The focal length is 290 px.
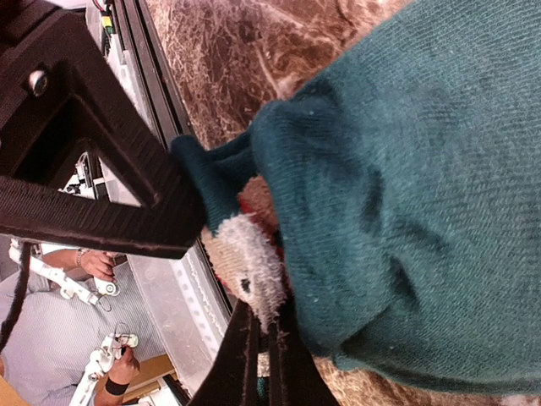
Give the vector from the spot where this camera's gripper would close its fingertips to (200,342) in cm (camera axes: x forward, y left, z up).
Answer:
(15.0, 5.5, -9.2)

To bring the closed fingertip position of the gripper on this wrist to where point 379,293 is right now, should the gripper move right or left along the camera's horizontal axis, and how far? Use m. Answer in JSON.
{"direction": "right", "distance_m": 0.021}

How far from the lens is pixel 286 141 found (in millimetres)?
60

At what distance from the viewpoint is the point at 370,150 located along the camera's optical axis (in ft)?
0.172

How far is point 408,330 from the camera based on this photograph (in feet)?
0.161

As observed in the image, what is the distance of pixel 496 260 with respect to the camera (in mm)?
35

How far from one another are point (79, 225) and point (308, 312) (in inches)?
2.32

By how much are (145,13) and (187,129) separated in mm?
101

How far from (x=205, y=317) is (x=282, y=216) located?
0.510 feet

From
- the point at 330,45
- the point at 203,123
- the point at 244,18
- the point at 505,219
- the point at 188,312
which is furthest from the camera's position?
the point at 188,312

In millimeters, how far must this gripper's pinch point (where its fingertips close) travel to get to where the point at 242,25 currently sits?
89

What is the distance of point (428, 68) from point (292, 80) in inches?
1.62

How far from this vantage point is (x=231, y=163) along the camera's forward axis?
0.276 feet

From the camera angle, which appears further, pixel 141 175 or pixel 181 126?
pixel 181 126

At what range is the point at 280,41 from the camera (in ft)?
0.239

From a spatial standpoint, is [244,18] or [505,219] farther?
[244,18]

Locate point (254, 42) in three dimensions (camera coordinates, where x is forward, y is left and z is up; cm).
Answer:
(8.2, 0.3, 5.1)

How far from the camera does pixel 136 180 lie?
77mm

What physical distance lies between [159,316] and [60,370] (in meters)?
0.610

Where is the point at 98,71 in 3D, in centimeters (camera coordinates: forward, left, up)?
(6.7, 4.6, 3.7)

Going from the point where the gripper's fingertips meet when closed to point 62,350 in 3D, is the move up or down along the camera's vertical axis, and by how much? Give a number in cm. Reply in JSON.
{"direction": "down", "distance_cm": 41.0}

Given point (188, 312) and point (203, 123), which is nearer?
point (203, 123)

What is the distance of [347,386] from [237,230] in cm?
7.2

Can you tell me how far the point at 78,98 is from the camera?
0.071 m

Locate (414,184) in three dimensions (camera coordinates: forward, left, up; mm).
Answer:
(45, -26, 3)

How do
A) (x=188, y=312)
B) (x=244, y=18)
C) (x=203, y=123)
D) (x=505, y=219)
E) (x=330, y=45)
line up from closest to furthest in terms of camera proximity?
1. (x=505, y=219)
2. (x=330, y=45)
3. (x=244, y=18)
4. (x=203, y=123)
5. (x=188, y=312)

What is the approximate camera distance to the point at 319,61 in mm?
65
